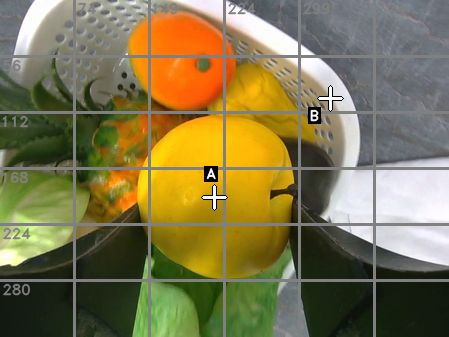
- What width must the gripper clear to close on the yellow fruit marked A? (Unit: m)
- 0.071 m
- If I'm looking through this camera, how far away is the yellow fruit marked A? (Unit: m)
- 0.109 m
